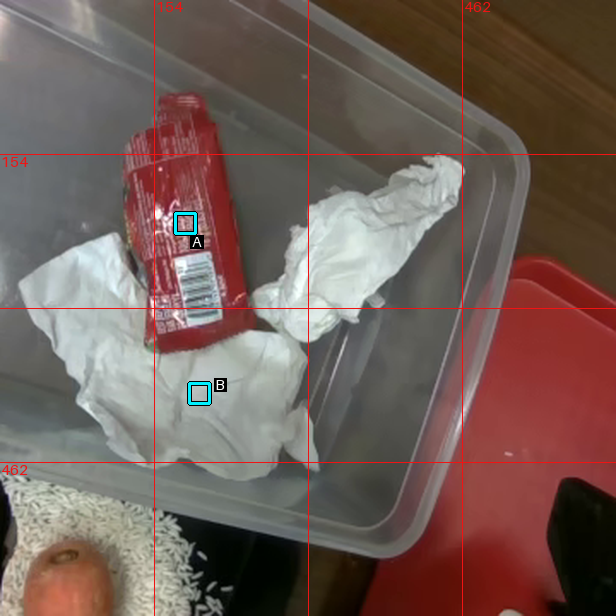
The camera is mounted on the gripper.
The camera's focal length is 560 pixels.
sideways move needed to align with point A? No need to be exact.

left by 4 cm

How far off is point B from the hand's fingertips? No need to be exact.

17 cm

